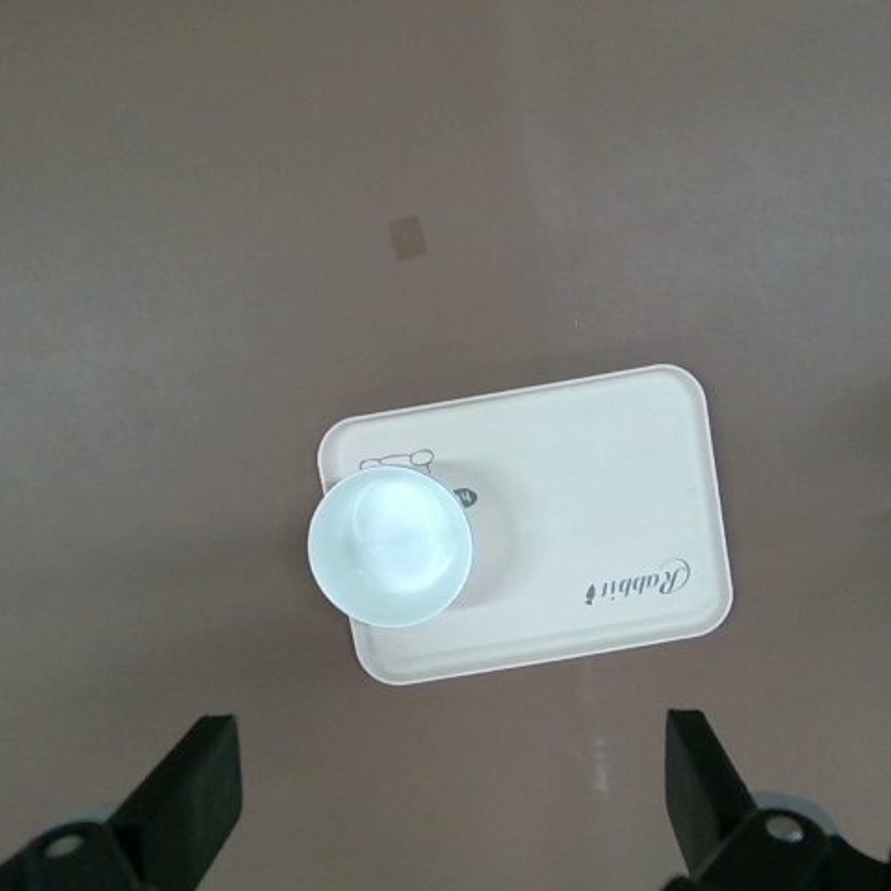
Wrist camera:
Operator: Do we move right or left to line up with the tray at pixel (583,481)?
Robot: Right
Operator: How far ahead of the fingertips, in the direction they point, is the tray?
Robot: Approximately 409 millimeters
